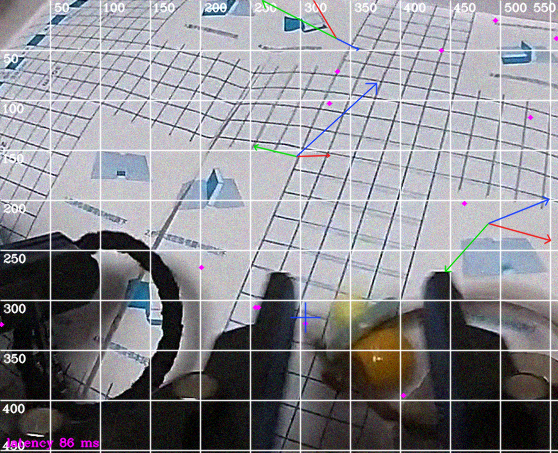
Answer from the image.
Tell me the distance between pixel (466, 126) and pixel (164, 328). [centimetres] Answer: 12.7 cm
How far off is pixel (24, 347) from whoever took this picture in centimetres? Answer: 14.8 cm
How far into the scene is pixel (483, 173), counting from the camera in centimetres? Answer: 16.9 cm
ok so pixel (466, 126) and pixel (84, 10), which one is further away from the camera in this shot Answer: Pixel (84, 10)
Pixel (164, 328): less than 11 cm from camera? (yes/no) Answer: No
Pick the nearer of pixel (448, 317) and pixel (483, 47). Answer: Pixel (448, 317)
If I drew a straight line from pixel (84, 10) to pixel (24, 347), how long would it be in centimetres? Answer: 20.4 cm
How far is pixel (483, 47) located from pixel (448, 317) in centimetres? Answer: 15.2 cm
